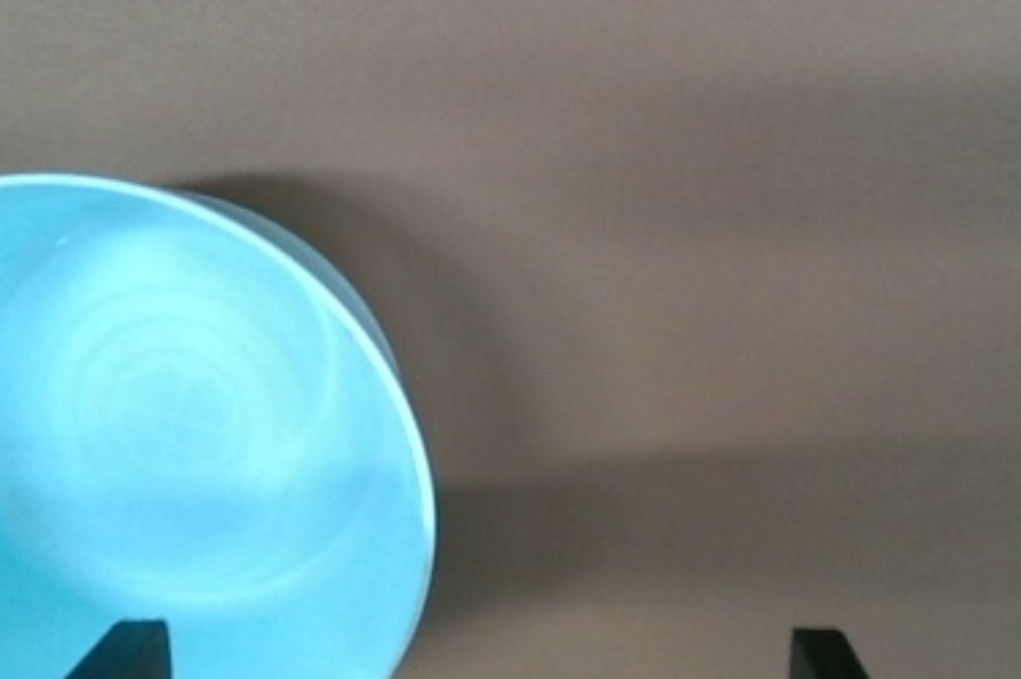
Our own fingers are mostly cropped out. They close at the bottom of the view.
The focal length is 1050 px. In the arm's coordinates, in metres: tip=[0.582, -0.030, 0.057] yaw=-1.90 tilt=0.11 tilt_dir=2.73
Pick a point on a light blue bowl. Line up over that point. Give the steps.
Light blue bowl: pixel (55, 406)
Where the gripper would land: (509, 480)
Gap right in the picture: about -0.095 m
Gap up in the picture: about 0.019 m
Picture right, in the arm's axes = (cos(yaw), sin(yaw)) = (cos(-1.90), sin(-1.90)) = (-0.323, -0.946)
Picture up, in the arm's axes = (-sin(yaw), cos(yaw)) = (0.946, -0.323)
Move = gap right * picture right + gap up * picture up = -0.095 * (-0.323, -0.946) + 0.019 * (0.946, -0.323) = (0.049, 0.084) m
Goal = tip + move = (0.582, -0.030) + (0.049, 0.084) = (0.631, 0.054) m
Distance to move = sqrt(0.049^2 + 0.084^2) = 0.097 m
Lined up before moving (within 0.02 m)? 0.097 >= 0.02, so no
